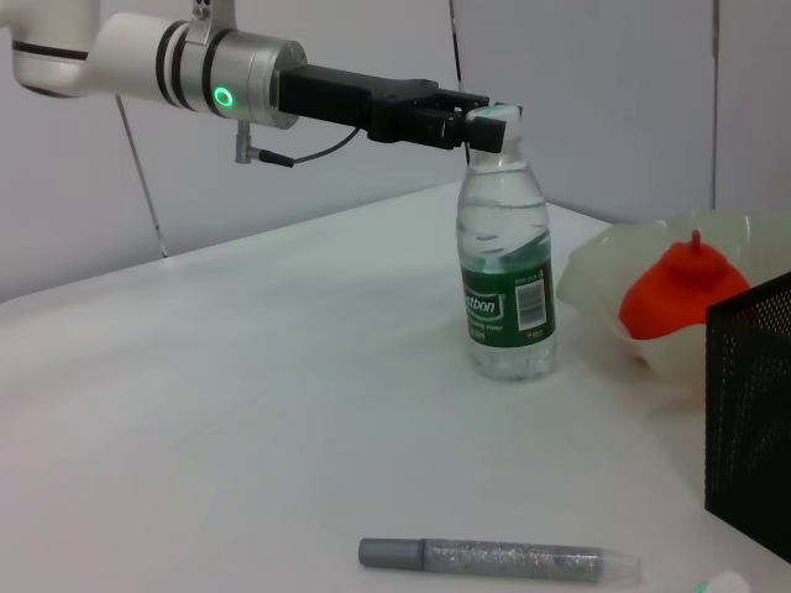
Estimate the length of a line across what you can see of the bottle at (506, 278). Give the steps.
True size ≈ 17.7 cm
Edges: (493, 107), (515, 380)
Size in the image = √((515 − 493)² + (380 − 107)²) = 274 px
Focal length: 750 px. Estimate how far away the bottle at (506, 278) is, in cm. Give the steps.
Depth = focal length × true size / size in the image = 750 × 17.7 / 274 = 48.4 cm
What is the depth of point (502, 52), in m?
0.859
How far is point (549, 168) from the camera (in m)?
0.843
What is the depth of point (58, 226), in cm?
83.3
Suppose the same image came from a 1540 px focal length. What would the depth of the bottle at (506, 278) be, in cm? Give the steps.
Depth = focal length × true size / size in the image = 1540 × 17.7 / 274 = 99.5 cm
